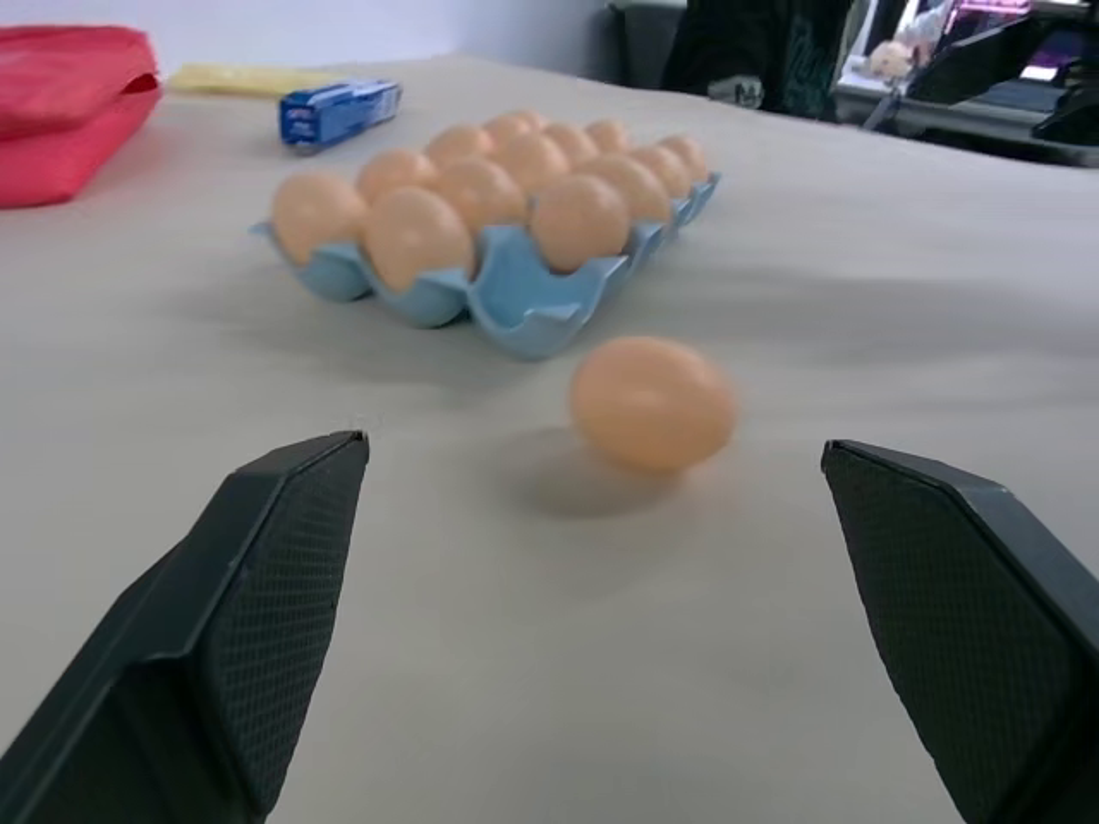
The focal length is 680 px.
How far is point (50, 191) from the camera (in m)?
0.358
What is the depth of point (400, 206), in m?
0.258
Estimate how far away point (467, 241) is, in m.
0.263
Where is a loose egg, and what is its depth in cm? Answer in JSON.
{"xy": [653, 402], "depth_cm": 19.2}
